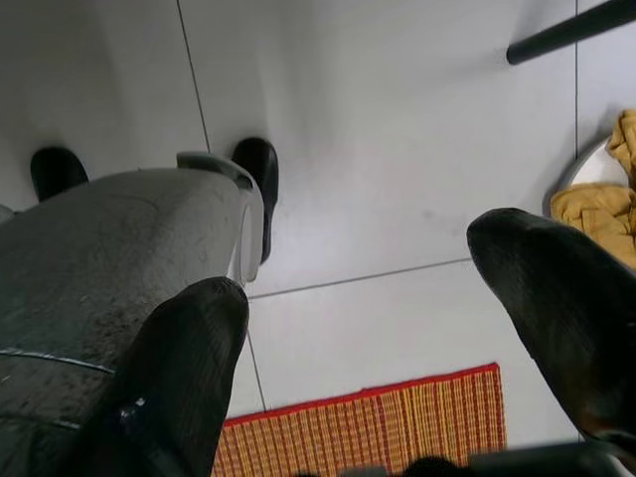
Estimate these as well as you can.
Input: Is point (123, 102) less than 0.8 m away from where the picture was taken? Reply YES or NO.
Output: YES
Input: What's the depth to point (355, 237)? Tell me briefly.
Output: The camera sees point (355, 237) at a depth of 0.626 m.
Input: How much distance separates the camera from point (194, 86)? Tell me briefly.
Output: The depth of point (194, 86) is 0.549 m.
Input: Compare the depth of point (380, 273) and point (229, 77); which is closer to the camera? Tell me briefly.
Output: In the depth comparison of point (380, 273) and point (229, 77), the closer one is point (229, 77).
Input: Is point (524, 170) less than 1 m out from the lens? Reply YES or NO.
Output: YES
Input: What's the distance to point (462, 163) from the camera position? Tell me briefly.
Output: Point (462, 163) is at a depth of 0.626 m.
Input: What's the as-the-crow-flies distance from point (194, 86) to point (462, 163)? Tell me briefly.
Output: Point (194, 86) and point (462, 163) sit about 0.412 m from each other.
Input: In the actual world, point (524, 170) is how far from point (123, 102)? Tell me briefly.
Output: In the real scene, point (524, 170) and point (123, 102) are separated by 0.604 m, point to point.
